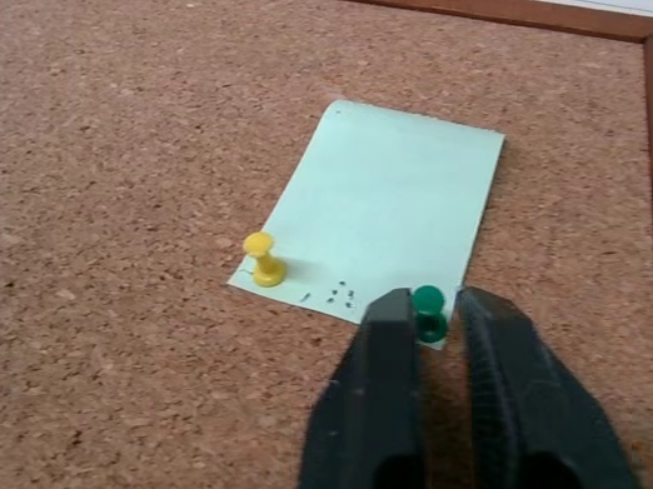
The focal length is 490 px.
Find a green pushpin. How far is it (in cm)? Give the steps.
Position in the image: (429, 300)
Edge pixels: (426, 285), (435, 342)
Size in the image = √((435 - 426)² + (342 - 285)²) = 58 px
Actual size ≈ 1.2 cm
Distance = focal length × actual size / size in the image = 490 × 1.2 / 58 = 10.1 cm
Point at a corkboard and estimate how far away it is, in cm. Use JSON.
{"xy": [164, 98], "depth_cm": 15.3}
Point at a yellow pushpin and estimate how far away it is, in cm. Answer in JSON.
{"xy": [270, 269], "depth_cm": 11.0}
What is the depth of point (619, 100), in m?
0.15
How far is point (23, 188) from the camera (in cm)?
12.9
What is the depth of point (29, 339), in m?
0.10
